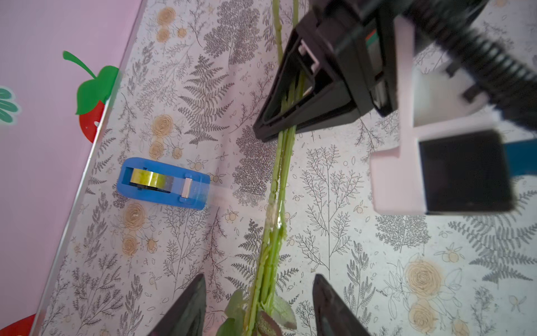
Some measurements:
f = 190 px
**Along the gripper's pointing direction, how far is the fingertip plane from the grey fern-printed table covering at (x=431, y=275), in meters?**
0.085 m

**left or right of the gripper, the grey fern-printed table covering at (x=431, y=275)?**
right

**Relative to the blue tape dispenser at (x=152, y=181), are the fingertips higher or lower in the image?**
lower

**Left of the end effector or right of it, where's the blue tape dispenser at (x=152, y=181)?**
left

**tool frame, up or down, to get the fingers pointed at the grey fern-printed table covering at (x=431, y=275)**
down

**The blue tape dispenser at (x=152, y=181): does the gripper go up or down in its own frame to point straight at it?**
down

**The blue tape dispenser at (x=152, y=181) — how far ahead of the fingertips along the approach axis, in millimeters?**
152 mm

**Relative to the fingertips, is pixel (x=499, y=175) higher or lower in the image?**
higher

